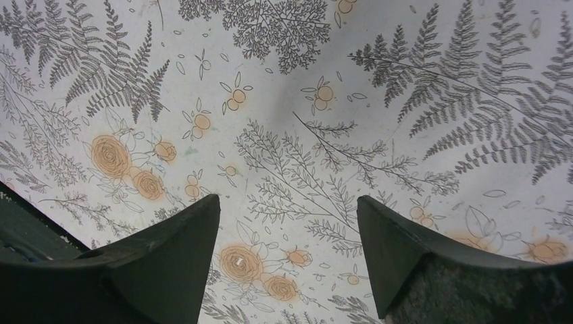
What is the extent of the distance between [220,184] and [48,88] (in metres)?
0.168

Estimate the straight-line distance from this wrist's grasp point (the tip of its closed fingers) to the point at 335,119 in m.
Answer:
0.076

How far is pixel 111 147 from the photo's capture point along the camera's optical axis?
0.249 meters

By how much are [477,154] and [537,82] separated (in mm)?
50

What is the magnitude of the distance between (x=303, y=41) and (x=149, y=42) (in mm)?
113

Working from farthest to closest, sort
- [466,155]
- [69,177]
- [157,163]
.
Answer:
[69,177] → [157,163] → [466,155]

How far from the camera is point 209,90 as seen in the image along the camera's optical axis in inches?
8.35

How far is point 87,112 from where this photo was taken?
24.3 cm

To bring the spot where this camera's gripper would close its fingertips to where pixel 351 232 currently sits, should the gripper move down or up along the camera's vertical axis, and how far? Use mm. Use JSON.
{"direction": "down", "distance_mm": 34}

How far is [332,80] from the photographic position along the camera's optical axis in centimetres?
19.0

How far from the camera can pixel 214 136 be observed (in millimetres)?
224

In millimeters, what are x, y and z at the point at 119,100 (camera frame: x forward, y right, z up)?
(232, -136, 52)

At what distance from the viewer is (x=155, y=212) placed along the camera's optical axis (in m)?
0.262

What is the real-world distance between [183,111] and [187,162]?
0.041 meters

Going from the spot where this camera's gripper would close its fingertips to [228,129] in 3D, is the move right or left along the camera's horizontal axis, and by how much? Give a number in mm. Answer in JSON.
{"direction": "left", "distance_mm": 44}

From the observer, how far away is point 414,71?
6.99 inches

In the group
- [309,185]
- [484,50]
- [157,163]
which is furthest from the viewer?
[157,163]

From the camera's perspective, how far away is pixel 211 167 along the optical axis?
0.765 ft

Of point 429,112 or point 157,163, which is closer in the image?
point 429,112

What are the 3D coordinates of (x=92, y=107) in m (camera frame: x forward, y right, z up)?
(0.240, -0.163, 0.048)

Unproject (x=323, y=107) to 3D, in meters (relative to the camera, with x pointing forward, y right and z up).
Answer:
(0.198, 0.023, 0.039)

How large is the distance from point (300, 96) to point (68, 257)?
305mm

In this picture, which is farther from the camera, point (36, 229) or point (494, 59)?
point (36, 229)

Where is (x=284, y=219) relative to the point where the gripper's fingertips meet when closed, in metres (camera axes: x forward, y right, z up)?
(0.084, -0.003, -0.025)

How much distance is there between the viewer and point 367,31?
0.579 feet

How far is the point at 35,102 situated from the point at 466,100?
0.338m
